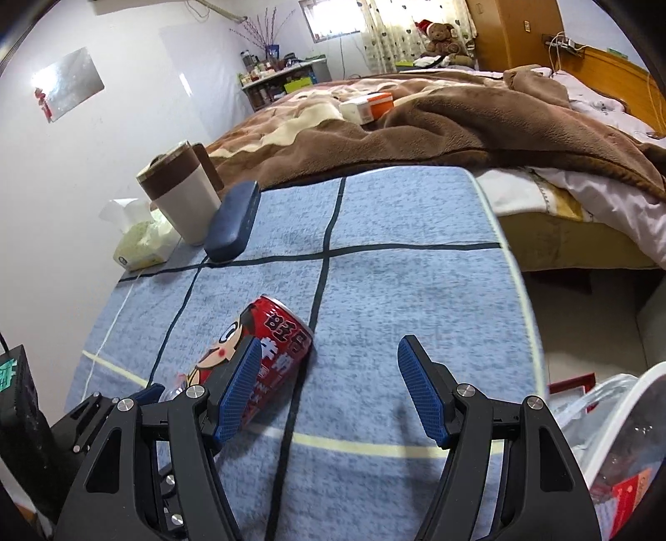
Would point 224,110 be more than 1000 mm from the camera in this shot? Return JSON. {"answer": true}
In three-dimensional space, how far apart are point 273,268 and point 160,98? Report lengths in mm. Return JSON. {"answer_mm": 1725}
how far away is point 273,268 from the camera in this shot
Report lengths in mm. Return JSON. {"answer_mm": 242}
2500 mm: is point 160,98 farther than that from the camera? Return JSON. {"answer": false}
